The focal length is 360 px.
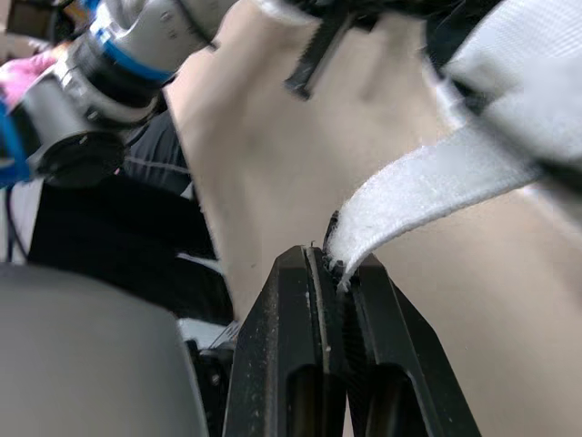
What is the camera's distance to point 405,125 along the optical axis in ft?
0.538

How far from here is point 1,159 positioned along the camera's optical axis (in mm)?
242

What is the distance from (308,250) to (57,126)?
0.246 meters

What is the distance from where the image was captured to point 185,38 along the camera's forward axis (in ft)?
0.717

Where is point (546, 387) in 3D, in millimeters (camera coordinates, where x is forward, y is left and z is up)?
(109, -79, -52)

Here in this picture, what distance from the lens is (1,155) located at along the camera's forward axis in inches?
9.48

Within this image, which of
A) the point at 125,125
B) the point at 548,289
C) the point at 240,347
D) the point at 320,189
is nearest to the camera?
the point at 240,347

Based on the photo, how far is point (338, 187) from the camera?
7.24 inches

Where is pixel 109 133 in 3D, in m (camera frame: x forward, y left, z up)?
(0.267, 0.138, 0.065)

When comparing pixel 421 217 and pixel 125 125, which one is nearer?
pixel 421 217

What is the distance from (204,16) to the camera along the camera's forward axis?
0.204 meters

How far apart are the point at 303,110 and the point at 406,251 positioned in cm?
11.2

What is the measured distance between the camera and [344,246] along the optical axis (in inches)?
2.94

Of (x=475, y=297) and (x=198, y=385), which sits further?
(x=198, y=385)

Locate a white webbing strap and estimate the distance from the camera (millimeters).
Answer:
(428, 187), 65 millimeters

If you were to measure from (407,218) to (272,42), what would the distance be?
0.760 feet

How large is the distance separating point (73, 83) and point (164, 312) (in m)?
0.178

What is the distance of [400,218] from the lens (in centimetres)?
6.6
